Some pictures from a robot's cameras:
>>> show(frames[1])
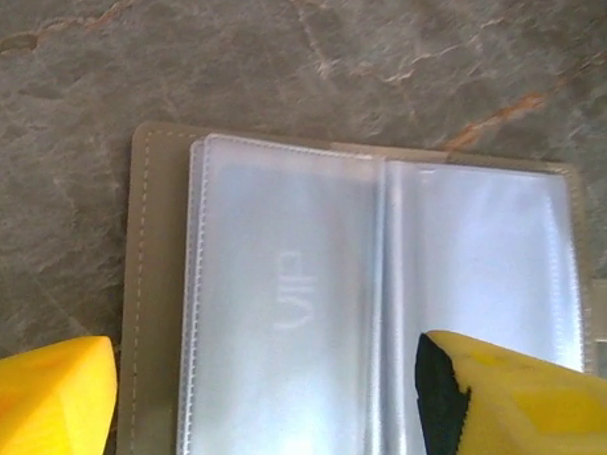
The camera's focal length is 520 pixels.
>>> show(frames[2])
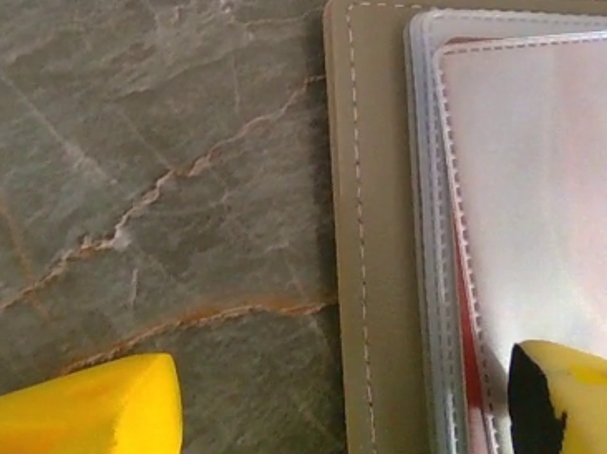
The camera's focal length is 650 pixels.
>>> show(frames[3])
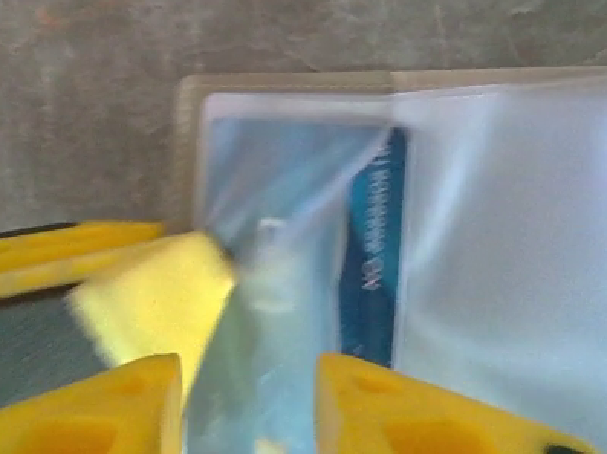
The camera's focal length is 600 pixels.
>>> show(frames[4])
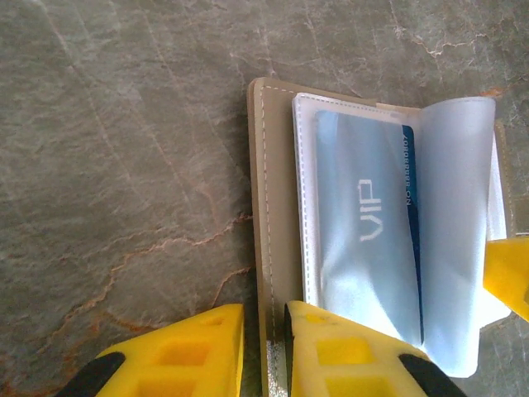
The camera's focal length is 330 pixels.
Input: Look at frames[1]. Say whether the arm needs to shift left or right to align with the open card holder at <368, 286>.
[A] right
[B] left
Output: A
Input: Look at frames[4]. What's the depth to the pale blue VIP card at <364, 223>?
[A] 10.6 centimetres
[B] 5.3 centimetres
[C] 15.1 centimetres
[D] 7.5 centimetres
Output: A
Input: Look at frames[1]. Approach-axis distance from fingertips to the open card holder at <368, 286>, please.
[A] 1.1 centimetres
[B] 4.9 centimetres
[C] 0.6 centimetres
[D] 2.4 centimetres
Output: B
